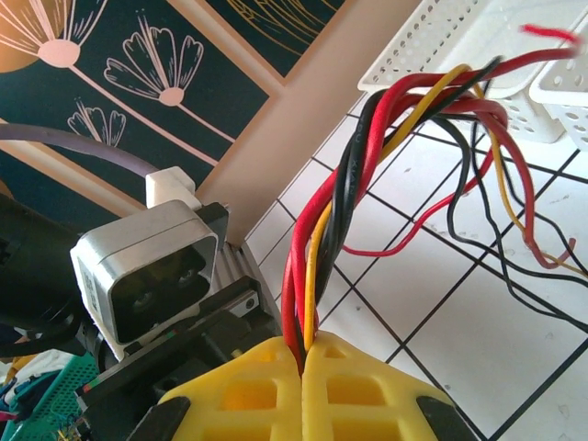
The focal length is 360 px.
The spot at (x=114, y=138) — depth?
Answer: 62.3 cm
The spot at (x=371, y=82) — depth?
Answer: 49.5 cm
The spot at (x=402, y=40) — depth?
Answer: 49.1 cm
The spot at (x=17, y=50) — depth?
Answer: 53.6 cm
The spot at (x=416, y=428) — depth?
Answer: 5.5 cm
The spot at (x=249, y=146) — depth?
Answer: 70.2 cm
